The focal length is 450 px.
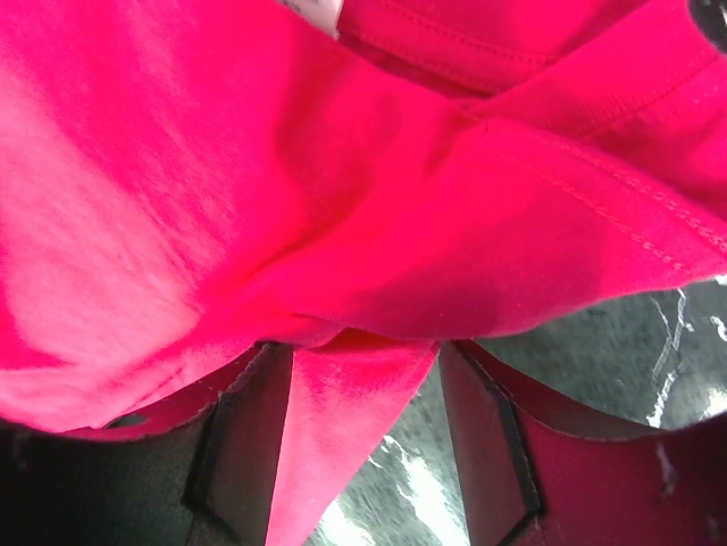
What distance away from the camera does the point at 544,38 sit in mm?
110

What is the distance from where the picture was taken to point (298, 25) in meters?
0.113

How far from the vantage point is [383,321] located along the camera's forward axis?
14.0 cm

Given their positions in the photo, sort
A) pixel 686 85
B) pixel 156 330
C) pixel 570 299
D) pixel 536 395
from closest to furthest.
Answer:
1. pixel 536 395
2. pixel 686 85
3. pixel 570 299
4. pixel 156 330

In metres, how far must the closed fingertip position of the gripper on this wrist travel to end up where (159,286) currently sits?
0.071

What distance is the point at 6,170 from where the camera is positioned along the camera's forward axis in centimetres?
14.0

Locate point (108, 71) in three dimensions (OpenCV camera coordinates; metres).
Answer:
(-0.073, -0.058, 0.123)

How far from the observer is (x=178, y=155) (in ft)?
0.428

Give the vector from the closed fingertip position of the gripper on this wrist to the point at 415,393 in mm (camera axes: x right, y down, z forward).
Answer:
(19, 22, 11)

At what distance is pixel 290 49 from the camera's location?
0.379 ft

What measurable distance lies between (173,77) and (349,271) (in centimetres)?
7.4

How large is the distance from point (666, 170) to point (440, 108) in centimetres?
6.2

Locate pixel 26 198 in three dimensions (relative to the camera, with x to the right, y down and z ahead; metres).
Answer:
(-0.111, -0.026, 0.143)

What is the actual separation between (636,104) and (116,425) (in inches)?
5.26

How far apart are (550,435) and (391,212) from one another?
85 millimetres

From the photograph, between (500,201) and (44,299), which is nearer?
(500,201)

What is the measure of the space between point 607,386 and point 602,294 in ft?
0.146

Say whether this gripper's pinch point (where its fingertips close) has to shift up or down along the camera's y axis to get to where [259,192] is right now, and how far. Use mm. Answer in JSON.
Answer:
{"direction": "up", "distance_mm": 44}

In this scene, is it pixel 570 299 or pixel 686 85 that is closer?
pixel 686 85

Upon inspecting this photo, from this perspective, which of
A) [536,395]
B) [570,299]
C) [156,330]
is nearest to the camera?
[536,395]

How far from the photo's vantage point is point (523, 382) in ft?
0.308

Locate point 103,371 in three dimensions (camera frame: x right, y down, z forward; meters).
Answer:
(-0.101, 0.036, 0.168)

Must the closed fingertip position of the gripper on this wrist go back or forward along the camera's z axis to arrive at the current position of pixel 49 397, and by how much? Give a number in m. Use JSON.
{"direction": "forward", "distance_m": 0.027}

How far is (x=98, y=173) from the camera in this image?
13.7 centimetres

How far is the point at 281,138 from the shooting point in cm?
12.5

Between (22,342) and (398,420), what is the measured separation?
0.145 metres

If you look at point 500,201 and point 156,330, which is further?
point 156,330
